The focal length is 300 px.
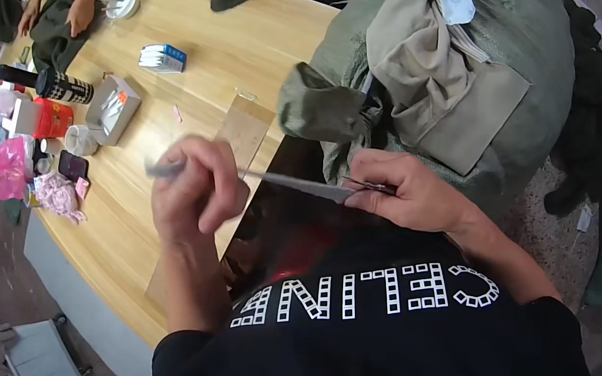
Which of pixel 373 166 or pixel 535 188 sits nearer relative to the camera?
pixel 373 166

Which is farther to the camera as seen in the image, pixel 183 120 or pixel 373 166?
pixel 183 120

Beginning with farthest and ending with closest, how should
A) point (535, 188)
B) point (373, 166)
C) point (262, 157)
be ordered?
point (535, 188) → point (262, 157) → point (373, 166)

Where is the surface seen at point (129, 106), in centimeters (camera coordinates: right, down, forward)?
(-45.3, -20.9, 68.4)

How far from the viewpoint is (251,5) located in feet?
1.971

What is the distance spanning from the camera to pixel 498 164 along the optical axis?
0.367m

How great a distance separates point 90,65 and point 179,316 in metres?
0.854

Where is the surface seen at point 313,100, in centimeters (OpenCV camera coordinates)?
(1.2, -8.1, 27.3)

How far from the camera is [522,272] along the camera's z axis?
0.746 ft

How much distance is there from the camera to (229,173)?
0.194 metres

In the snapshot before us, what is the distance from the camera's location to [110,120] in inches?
27.47

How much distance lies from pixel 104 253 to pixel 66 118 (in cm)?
44.7

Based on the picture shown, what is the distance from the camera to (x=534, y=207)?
1062 mm

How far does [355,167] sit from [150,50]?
0.578 m

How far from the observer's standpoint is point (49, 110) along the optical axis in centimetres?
64.0

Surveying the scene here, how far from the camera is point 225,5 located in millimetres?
602

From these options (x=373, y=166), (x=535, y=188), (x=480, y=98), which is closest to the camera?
(x=373, y=166)

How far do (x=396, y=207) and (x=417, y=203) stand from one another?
1.8cm

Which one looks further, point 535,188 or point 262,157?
point 535,188

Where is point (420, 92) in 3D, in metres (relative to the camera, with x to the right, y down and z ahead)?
(0.162, -0.126, 0.370)

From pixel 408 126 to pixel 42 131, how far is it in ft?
3.183

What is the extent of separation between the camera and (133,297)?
28.30 inches

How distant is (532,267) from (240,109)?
584 mm
